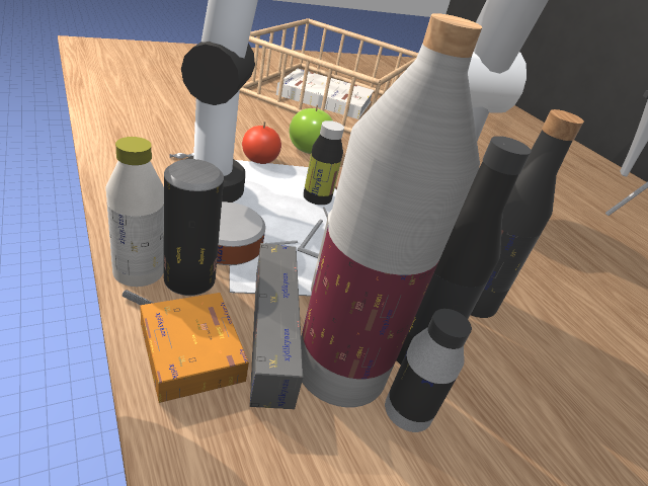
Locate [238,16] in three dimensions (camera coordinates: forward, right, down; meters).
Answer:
(0.512, -0.091, -0.239)

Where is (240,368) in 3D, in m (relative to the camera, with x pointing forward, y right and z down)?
(0.412, -0.071, 0.106)

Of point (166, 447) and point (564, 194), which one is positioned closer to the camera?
point (166, 447)

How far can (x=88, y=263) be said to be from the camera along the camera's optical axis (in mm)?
1386

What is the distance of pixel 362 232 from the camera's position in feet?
1.072

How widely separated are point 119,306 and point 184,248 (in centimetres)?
8.8

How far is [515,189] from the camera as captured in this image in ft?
1.574

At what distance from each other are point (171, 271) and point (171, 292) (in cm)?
3.0

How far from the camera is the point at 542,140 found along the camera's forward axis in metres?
0.458

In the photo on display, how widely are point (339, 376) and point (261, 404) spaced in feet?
0.228

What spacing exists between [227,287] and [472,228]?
26.4 centimetres

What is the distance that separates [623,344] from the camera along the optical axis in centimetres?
57.3

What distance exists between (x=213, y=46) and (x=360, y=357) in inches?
14.22

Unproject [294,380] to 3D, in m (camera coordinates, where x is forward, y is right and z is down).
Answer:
(0.389, -0.024, 0.110)

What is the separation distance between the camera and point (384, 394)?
44.7 centimetres

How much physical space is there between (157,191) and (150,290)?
0.109 meters

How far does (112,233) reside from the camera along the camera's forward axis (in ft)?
1.509

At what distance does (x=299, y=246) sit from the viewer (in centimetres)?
59.1

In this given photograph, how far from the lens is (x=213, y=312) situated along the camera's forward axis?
449 mm
